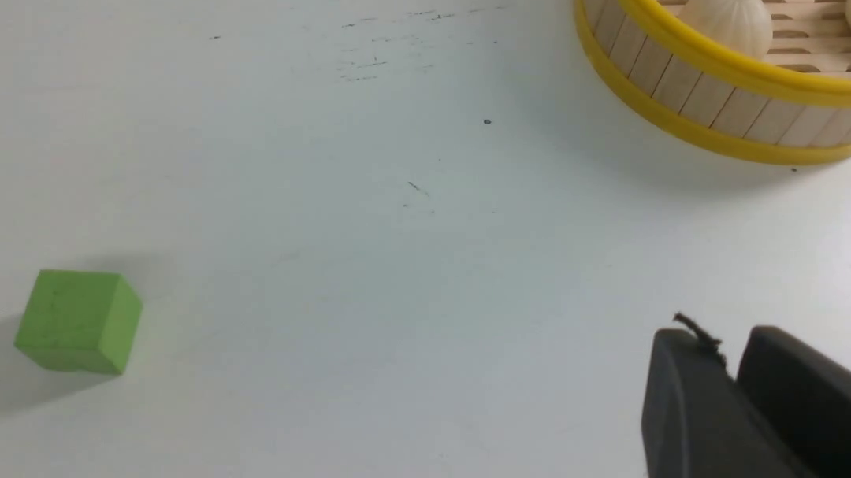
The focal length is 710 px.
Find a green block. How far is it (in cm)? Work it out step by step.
Position in the image: (81, 320)
Edges: (73, 371), (83, 271)
Size in the image = sqrt((83 - 73)^2 + (371 - 271)^2) = 100 px
Actual size: about 4.3 cm
Distance = focal length * actual size / size in the image = 710 * 4.3 / 100 = 30.5 cm
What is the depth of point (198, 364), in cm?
31.6
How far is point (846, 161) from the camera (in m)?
0.412
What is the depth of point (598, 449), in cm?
31.2
